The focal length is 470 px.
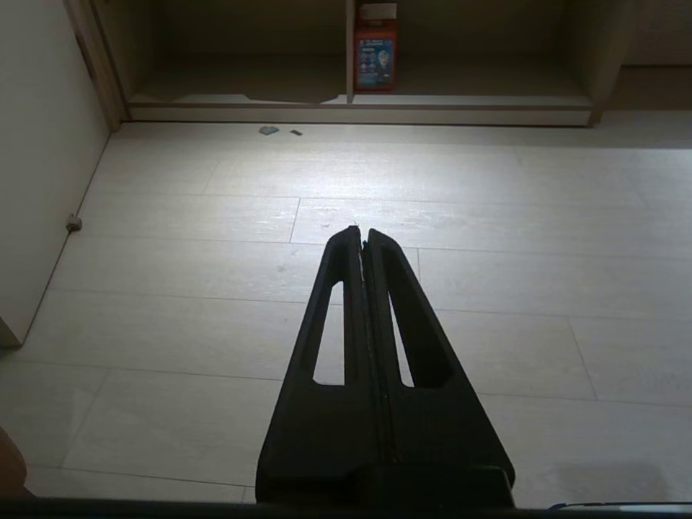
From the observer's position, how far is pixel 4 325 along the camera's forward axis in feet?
2.976

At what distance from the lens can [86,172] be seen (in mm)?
1349

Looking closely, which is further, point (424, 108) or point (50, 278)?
point (424, 108)

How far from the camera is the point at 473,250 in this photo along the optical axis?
1.129 meters

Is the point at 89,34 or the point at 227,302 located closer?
the point at 227,302

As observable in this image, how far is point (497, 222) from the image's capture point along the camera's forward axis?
1.209 metres

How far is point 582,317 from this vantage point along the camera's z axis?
97.6cm

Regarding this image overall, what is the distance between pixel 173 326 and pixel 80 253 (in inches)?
14.99

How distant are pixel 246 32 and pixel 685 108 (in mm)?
1630

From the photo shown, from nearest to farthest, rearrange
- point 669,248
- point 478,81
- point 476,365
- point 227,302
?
point 476,365, point 227,302, point 669,248, point 478,81

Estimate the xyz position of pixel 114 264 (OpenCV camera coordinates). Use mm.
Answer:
(-562, 12, 1106)

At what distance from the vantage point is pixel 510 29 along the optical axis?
1.832 meters

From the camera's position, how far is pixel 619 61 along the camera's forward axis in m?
1.432

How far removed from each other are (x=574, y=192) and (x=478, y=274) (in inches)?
17.82

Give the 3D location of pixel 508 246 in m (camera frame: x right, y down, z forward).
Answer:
(0.386, -0.031, 1.138)

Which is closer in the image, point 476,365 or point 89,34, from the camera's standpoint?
point 476,365

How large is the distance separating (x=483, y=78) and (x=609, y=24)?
1.305ft

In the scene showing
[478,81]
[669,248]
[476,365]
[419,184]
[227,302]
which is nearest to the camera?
[476,365]

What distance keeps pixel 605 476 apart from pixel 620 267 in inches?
20.54

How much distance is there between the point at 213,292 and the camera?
1.034m

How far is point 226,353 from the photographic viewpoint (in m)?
0.920

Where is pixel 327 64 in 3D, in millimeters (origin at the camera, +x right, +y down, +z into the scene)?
(-71, -748, 1799)

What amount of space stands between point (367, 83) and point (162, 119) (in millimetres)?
729
